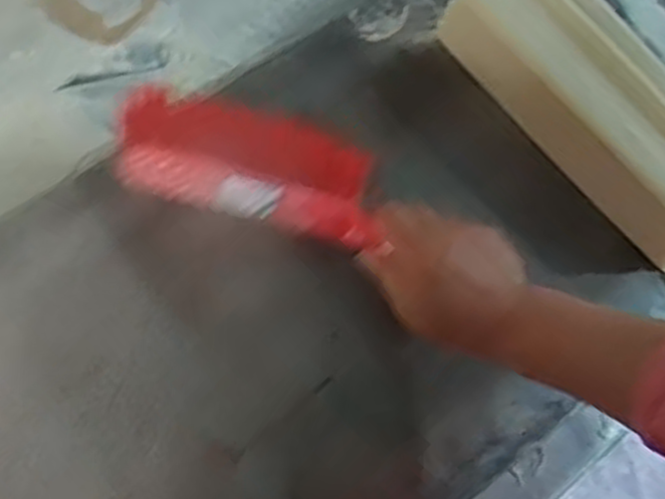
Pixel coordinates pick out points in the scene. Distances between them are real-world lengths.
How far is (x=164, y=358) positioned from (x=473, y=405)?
22.3 centimetres

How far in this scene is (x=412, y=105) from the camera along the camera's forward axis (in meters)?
0.66

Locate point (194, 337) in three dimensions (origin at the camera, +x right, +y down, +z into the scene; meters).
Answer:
(-0.102, 0.065, 0.578)

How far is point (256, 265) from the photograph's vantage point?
1.935 feet

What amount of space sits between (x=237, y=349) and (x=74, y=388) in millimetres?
119

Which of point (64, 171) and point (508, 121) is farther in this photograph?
point (508, 121)

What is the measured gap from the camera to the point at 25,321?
55.2 cm

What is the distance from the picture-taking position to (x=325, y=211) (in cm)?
54.6

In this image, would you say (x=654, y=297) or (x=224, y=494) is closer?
(x=224, y=494)

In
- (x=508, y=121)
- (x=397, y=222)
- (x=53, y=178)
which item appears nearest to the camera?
(x=397, y=222)

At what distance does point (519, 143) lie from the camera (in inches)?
26.32

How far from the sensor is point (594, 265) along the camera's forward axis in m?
0.65

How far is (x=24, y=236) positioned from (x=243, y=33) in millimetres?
250

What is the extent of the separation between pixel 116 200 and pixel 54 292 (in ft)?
0.27

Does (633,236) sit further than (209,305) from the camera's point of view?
Yes

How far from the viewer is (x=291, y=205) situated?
21.51 inches

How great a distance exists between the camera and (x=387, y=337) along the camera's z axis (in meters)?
0.59

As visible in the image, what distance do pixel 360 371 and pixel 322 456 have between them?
2.56 inches

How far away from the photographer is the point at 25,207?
0.58 metres

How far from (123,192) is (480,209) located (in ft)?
0.90

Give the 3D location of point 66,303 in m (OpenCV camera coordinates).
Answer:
(-0.194, 0.040, 0.564)

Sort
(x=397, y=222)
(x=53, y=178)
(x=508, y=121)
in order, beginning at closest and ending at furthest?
(x=397, y=222) → (x=53, y=178) → (x=508, y=121)

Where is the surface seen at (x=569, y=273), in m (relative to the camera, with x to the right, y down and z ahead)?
(0.179, 0.019, 0.648)
